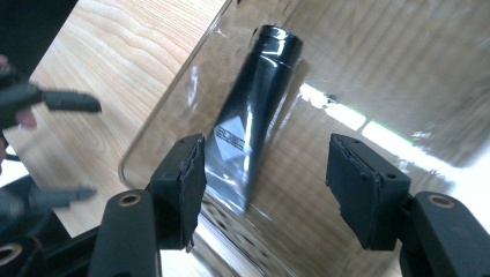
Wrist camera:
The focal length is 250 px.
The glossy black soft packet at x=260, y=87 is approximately 3.9 centimetres in width.
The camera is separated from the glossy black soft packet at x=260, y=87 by 18.7 centimetres.
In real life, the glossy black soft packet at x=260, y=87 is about 14.4 centimetres long.
